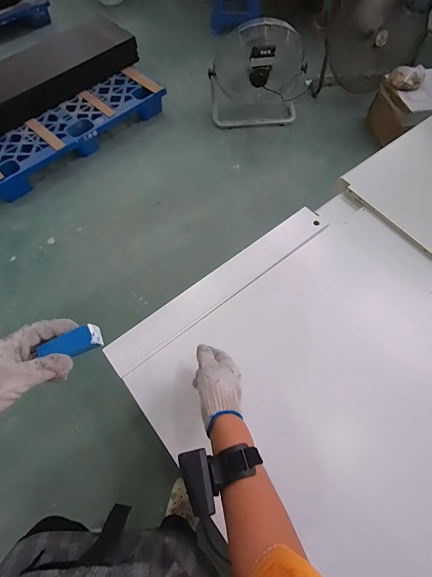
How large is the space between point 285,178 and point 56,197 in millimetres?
1329

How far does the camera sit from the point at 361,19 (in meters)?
1.949

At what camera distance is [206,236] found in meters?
1.654

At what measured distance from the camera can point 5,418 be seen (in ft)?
3.813

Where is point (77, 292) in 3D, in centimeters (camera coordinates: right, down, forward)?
(-68.6, 2.0, 156.2)

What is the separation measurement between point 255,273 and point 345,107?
220.9 centimetres

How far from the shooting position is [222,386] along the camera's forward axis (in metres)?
0.438

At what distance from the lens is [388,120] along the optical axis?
191.0cm

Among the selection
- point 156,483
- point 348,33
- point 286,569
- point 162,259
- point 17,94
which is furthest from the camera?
point 348,33

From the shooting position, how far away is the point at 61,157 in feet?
6.128

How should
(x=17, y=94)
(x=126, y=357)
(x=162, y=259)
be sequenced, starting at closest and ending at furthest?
(x=126, y=357)
(x=162, y=259)
(x=17, y=94)

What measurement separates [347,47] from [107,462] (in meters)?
2.774

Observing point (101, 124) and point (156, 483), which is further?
point (101, 124)

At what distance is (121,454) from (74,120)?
6.143 feet

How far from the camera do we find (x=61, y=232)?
1722 mm

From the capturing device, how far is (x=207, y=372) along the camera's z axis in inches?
17.89

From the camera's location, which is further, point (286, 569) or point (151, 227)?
point (151, 227)

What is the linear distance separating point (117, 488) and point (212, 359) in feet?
3.324

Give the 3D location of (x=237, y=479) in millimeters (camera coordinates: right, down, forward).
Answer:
(25, 224, 370)

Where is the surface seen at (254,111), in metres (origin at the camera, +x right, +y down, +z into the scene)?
(0.267, -1.229, 2.193)

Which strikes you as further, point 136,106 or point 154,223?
point 136,106

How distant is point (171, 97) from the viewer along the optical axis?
221.4 cm

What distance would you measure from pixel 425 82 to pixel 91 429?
101.15 inches
